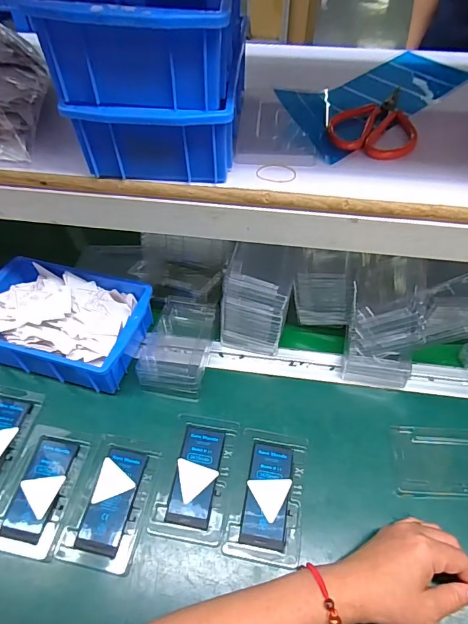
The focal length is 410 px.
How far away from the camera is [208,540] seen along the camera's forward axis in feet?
1.282

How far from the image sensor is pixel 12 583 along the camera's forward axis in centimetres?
36.2

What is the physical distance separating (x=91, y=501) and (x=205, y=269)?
32.7 centimetres

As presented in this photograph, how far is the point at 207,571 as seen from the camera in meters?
0.376

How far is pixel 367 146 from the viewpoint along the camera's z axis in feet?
1.296

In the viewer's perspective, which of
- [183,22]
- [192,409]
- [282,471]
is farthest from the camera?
[192,409]

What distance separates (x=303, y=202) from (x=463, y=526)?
1.164ft

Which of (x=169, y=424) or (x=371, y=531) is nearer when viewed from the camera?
(x=371, y=531)

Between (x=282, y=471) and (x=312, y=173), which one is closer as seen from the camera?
(x=312, y=173)

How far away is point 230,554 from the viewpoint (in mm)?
383

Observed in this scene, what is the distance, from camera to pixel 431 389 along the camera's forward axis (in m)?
0.497

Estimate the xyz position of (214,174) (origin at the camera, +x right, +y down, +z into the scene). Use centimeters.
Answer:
(-1.7, -11.6, 35.9)

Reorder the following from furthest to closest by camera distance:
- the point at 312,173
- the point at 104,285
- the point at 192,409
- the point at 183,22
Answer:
the point at 104,285, the point at 192,409, the point at 312,173, the point at 183,22

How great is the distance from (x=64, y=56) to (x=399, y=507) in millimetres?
484

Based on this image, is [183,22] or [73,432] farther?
[73,432]

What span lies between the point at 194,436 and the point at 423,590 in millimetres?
253

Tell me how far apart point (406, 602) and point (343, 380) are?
0.240 m

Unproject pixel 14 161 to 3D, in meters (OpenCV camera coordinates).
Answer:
(-0.197, -0.135, 0.381)

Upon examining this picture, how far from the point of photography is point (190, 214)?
39.0 cm

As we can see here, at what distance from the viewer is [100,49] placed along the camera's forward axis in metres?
0.289

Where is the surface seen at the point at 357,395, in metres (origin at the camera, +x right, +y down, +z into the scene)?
(0.148, 0.100, 0.490)

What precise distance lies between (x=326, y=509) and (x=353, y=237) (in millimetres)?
270

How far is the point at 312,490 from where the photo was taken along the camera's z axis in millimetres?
416
